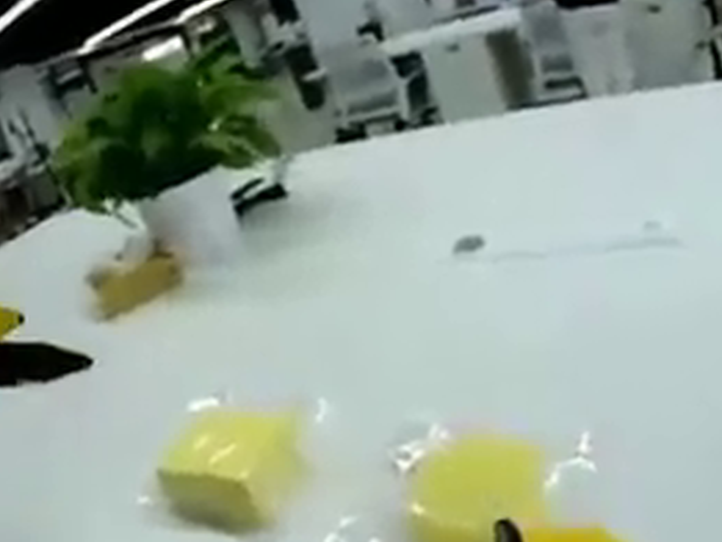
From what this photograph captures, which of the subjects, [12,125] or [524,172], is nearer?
[524,172]

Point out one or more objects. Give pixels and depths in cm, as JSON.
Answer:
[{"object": "square silicone block", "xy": [230, 463], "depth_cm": 36.3}, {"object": "round silicone block", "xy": [477, 496], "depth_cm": 28.9}]

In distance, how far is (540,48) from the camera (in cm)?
290.5

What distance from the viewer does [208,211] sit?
2.795 ft

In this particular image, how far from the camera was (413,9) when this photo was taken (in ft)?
17.470

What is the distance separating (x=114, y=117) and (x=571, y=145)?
2.237 ft

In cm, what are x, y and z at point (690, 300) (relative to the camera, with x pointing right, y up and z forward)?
(28.0, -2.2, 43.4)

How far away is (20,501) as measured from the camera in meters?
0.427

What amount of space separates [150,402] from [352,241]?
13.66 inches

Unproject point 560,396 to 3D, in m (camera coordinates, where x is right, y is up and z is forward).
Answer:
(0.144, -0.085, 0.391)

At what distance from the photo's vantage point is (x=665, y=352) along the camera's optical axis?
0.391 metres

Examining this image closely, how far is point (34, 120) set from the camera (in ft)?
15.792

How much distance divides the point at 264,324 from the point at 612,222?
39.9 cm

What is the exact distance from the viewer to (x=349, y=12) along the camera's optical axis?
209.67 inches

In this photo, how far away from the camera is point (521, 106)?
128.08 inches

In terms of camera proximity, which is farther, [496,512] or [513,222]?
[513,222]

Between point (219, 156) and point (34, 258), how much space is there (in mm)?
848

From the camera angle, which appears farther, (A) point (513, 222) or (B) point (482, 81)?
(B) point (482, 81)
